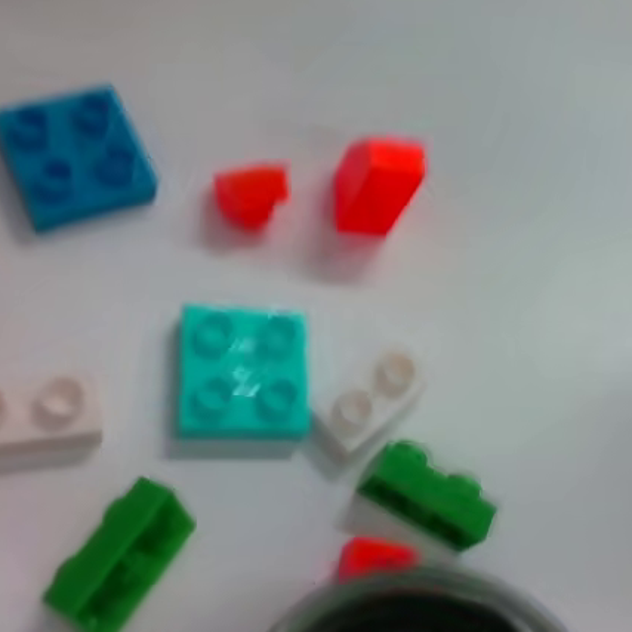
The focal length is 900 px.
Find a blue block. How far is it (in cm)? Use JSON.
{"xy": [71, 150], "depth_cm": 22.9}
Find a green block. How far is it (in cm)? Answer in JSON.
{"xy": [101, 583], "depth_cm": 18.3}
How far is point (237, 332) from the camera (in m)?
0.221
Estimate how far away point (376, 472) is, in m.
0.213
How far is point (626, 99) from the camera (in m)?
0.313
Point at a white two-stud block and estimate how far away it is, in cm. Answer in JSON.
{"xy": [52, 413], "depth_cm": 19.8}
